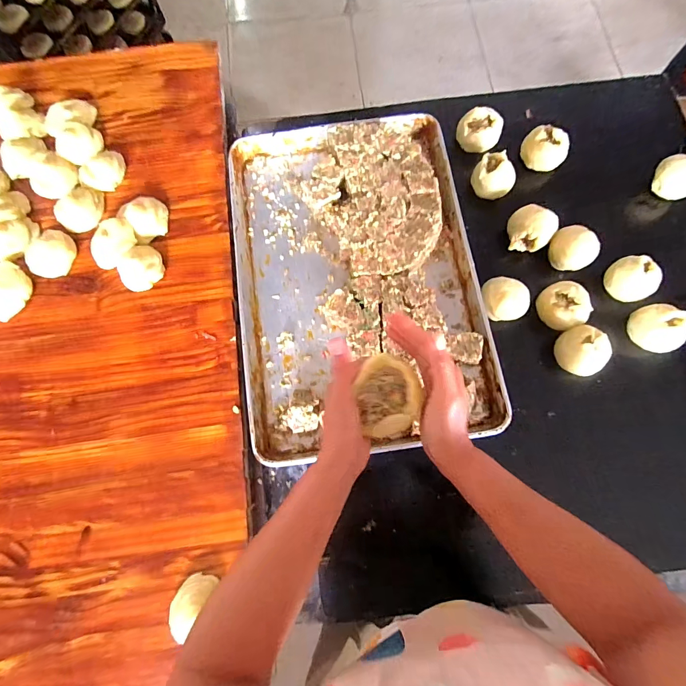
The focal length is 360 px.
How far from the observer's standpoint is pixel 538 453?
1.960ft

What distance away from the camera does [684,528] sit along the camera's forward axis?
0.570 m

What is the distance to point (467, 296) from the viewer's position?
25.15 inches

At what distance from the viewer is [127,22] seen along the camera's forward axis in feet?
4.855

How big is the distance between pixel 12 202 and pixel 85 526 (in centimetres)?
57.9

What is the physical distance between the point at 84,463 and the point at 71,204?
17.78 inches

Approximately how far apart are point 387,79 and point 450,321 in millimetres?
1562

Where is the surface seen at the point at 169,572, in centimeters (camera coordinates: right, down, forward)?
(-24.9, 33.0, 51.7)

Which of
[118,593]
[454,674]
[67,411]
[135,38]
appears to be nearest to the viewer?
[454,674]

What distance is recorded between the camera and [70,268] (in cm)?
64.2

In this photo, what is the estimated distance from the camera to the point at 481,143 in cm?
68.6

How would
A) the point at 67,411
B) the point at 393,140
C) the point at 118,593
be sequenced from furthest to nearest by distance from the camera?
the point at 393,140
the point at 67,411
the point at 118,593

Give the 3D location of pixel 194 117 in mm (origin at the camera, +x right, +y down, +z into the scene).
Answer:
(-294, -446, 712)

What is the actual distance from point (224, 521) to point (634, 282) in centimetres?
77.0

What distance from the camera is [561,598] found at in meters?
0.313

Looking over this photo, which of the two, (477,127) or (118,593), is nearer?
(118,593)

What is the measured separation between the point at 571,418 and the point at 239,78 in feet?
6.390

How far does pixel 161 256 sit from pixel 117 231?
0.285 ft

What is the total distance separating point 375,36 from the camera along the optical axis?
1.755 m

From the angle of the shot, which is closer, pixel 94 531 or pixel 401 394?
pixel 401 394

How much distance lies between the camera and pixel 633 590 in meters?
0.287

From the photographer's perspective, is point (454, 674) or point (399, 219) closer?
point (454, 674)

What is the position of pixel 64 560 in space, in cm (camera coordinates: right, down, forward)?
(-40.8, 32.0, 52.8)
